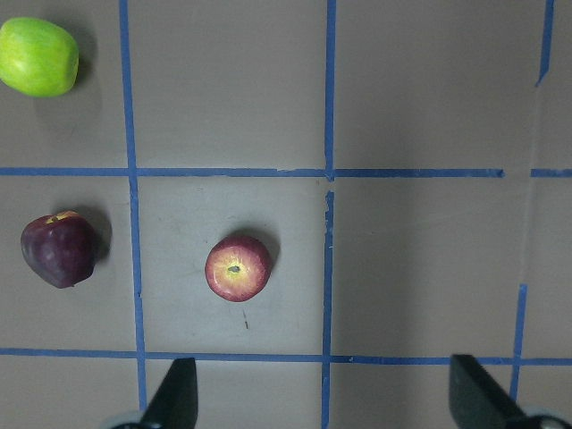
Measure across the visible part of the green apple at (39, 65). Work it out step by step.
True size ≈ 8.0 cm
Edges: (39, 19), (39, 96)
Size in pixels = 96 - 19 = 77 px
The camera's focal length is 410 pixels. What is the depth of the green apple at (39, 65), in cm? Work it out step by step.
Distance = focal length · true size / size in pixels = 410 · 8.0 / 77 = 42.6 cm
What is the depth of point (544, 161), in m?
0.487
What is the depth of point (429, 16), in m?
0.468
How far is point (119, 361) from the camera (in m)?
0.545
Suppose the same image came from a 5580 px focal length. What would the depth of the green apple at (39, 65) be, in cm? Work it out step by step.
Distance = focal length · true size / size in pixels = 5580 · 8.0 / 77 = 579.7 cm
